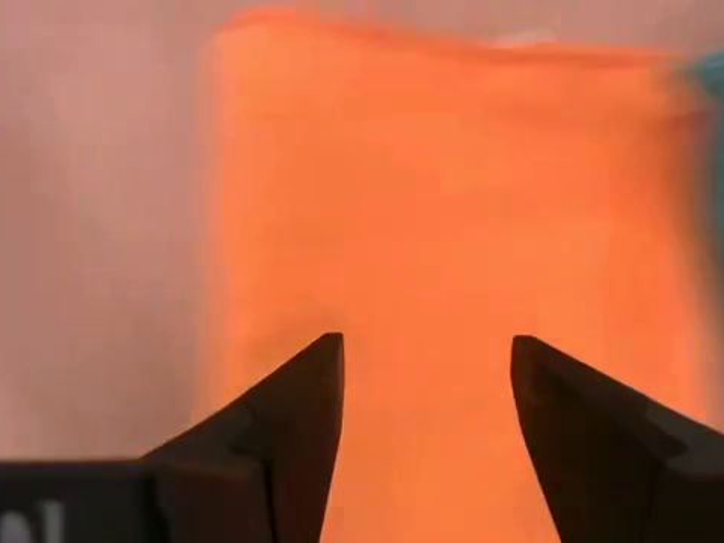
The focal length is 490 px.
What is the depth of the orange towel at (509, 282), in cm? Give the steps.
True size: about 16.6 cm
Edges: (221, 274), (699, 288)
Size in the image = sqrt((699 - 221)^2 + (288 - 274)^2) = 478 px
Depth = focal length * true size / size in the image = 490 * 16.6 / 478 = 17.0 cm
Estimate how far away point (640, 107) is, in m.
0.176
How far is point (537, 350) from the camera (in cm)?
9.4
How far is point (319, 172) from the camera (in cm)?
15.9
